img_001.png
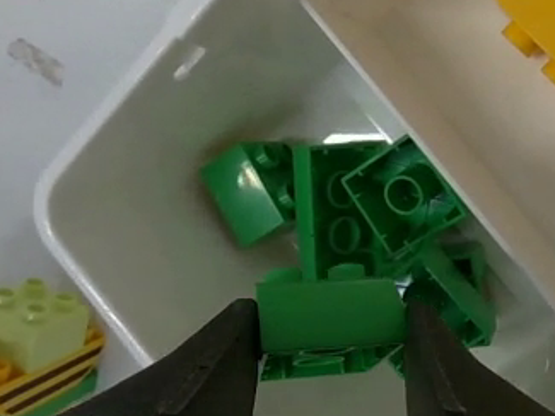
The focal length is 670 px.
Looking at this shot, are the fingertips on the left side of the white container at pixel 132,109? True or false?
false
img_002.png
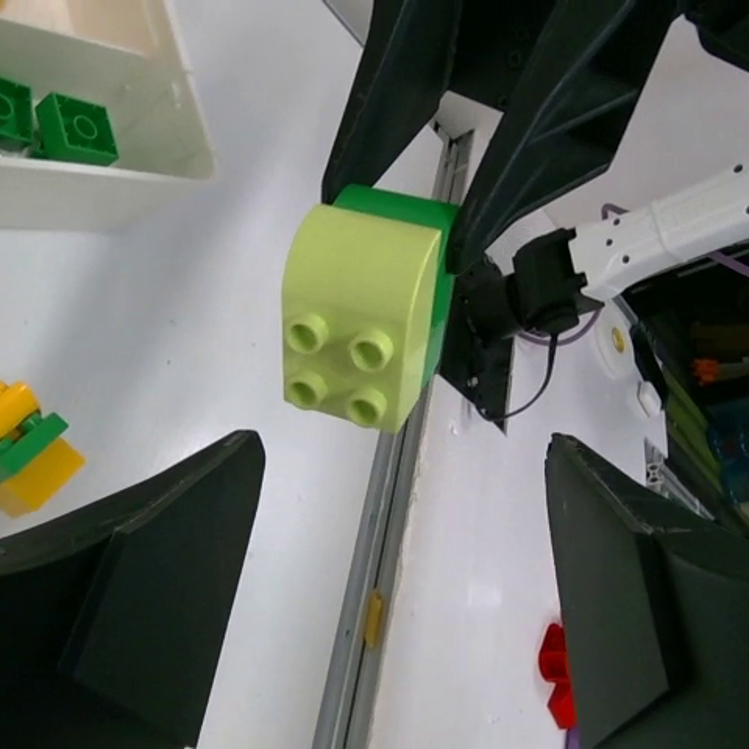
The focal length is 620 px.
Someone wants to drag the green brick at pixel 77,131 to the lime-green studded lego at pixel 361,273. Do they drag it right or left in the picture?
right
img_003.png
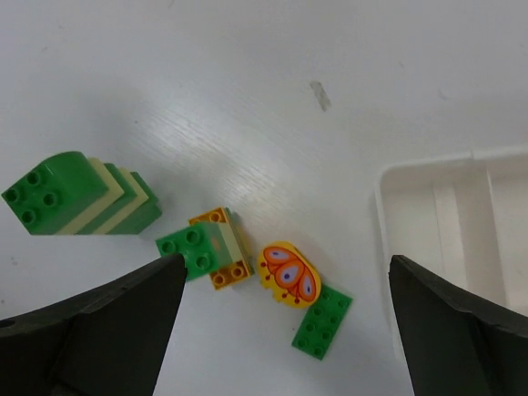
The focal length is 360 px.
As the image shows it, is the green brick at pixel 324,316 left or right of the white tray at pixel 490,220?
left
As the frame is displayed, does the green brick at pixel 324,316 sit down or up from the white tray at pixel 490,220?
down
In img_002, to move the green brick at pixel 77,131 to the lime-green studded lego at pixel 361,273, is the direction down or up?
down
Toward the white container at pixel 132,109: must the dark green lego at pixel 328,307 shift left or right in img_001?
left
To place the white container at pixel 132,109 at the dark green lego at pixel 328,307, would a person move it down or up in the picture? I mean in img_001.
down
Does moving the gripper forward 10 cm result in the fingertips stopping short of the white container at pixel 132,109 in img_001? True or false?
false
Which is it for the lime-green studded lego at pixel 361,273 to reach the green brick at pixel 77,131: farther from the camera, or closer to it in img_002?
farther
